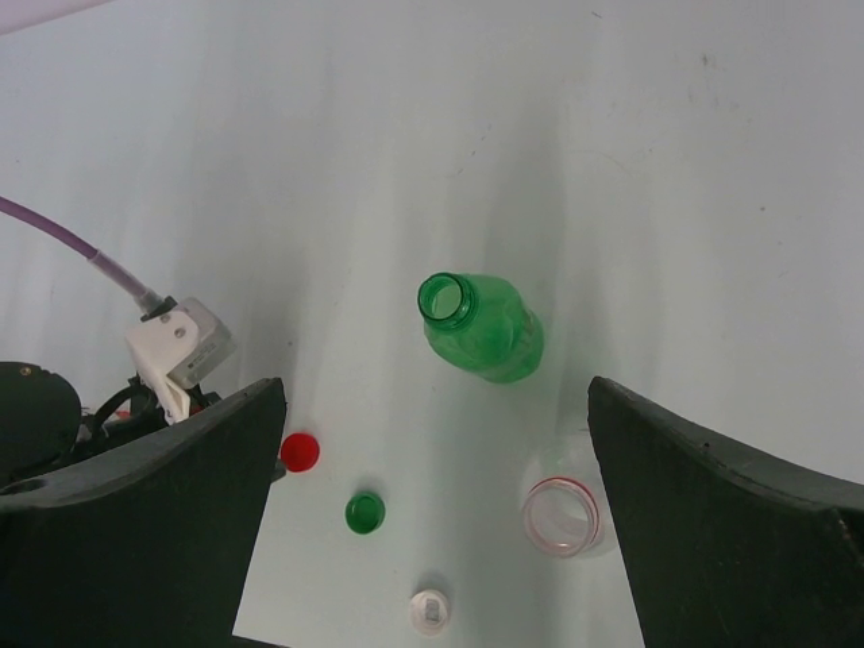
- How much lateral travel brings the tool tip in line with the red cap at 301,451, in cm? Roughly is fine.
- left 12cm
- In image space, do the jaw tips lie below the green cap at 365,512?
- no
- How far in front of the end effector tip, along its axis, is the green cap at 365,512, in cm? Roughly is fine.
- ~7cm
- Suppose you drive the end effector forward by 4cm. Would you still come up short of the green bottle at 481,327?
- yes
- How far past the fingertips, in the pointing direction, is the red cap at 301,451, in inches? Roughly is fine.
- ~5in
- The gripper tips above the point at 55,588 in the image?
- yes
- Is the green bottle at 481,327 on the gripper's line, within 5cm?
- no
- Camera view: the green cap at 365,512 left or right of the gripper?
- left
